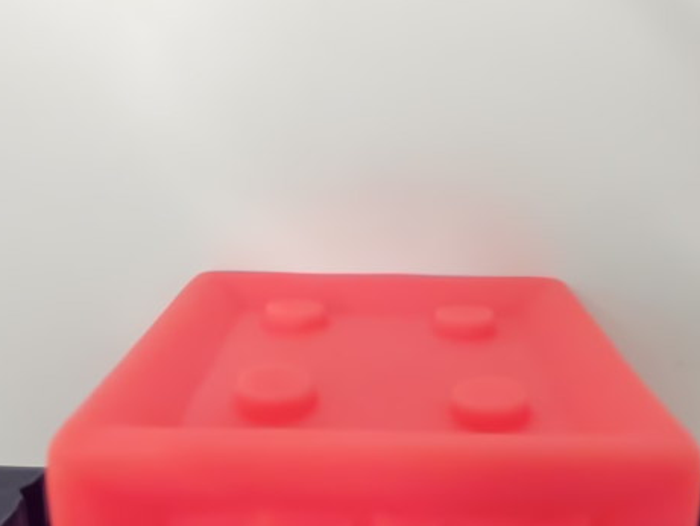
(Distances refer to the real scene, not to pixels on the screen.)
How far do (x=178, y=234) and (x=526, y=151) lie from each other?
49mm

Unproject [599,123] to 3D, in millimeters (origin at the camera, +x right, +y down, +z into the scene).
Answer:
(33, -18, 102)

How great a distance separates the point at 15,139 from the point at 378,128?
0.156 ft

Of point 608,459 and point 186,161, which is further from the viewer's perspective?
point 186,161

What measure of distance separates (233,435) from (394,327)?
34 mm

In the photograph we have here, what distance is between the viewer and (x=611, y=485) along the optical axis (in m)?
0.06

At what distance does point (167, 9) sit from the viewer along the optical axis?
0.327 feet

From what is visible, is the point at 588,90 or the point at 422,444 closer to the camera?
the point at 422,444

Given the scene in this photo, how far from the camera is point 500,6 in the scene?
0.10 meters

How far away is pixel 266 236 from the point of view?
107 mm

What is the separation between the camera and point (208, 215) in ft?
0.35

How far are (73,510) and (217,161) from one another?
5.3 cm

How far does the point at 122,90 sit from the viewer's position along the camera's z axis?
102 mm

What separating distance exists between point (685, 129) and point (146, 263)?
7.5cm

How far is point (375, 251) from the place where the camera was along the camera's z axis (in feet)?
0.35

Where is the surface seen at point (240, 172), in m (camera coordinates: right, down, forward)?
(-0.015, -0.012, 0.105)

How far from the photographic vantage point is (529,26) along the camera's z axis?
3.89 inches

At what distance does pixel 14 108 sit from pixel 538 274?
73mm

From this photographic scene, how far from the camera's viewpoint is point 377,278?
0.352 feet

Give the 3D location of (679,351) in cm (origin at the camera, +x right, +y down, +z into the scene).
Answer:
(4.8, 1.3, 10.9)

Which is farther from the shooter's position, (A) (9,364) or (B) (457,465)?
(A) (9,364)
